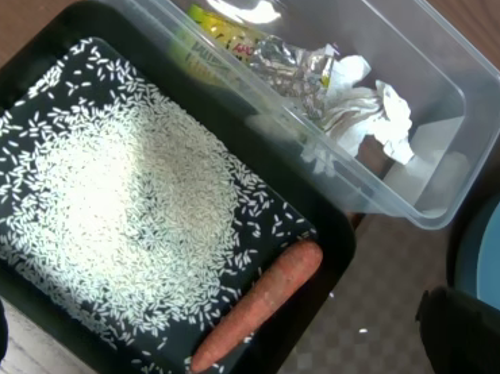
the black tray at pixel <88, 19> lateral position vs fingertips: Left 9 cm
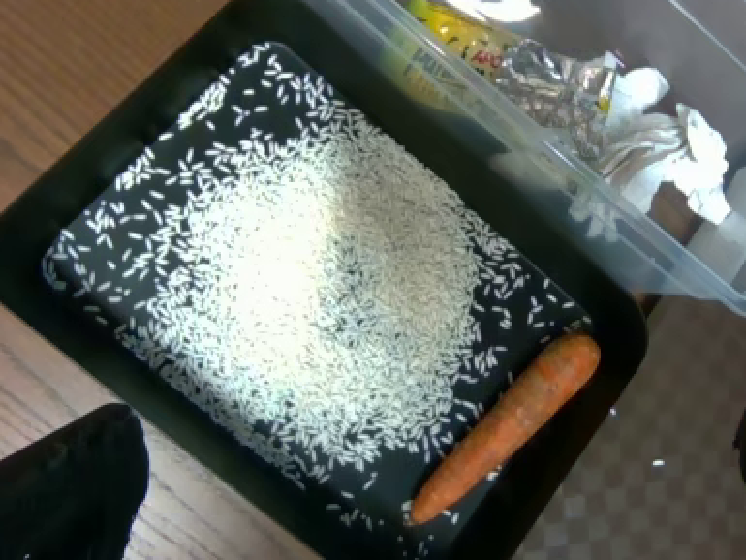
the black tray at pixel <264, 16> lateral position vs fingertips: Left 9 cm
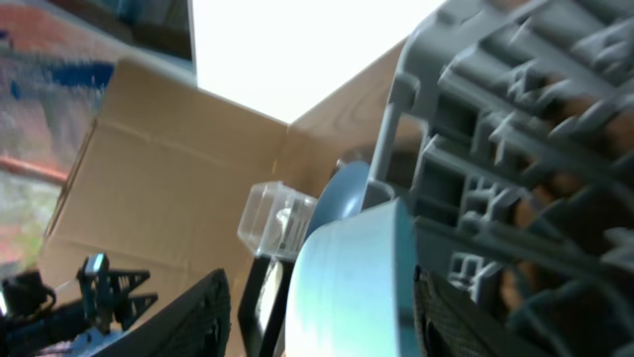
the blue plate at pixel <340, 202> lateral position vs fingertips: Right 4 cm
